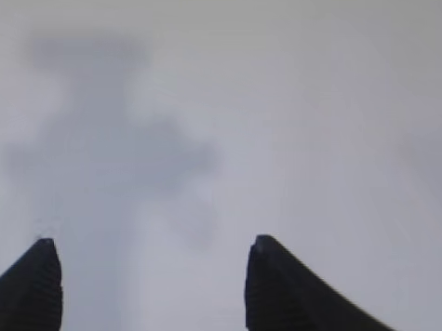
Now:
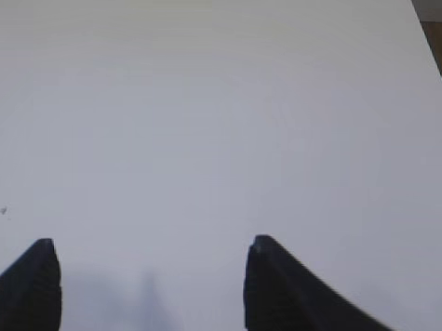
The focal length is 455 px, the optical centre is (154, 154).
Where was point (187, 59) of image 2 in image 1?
[221, 57]
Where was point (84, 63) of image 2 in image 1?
[107, 65]
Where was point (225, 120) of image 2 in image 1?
[258, 141]
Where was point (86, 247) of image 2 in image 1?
[117, 285]
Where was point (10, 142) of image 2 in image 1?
[37, 169]
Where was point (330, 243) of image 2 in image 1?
[350, 285]
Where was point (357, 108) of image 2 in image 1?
[405, 126]
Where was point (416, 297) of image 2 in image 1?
out of view
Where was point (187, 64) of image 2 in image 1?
[221, 65]
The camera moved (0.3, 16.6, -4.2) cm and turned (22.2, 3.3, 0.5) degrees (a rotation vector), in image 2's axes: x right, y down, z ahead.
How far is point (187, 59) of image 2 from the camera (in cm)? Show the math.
In image 1: (221, 57)
Lens distortion: small
Corrected for the turn = (221, 57) rotated by (-22.2, -3.3, -0.5) degrees = (194, 235)
Disparity in y = 235 - 59 = 176 px
Pixels from centre = 235 - 154 = 81 px
Depth = (focal length * move down - pixels from centre * move ahead) / disparity = (455 * 16.6 - 81 * (-4.2)) / 176 = (7553 - (-340.2)) / 176 = 7893.2 / 176 = 44.8 cm
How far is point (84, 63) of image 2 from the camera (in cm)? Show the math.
In image 1: (107, 65)
Lens distortion: small
Corrected for the turn = (107, 65) rotated by (-22.2, -3.3, -0.5) degrees = (80, 244)
Disparity in y = 244 - 63 = 181 px
Pixels from centre = 244 - 154 = 90 px
Depth = (focal length * move down - pixels from centre * move ahead) / disparity = (455 * 16.6 - 90 * (-4.2)) / 181 = (7553 - (-378)) / 181 = 7931 / 181 = 43.8 cm
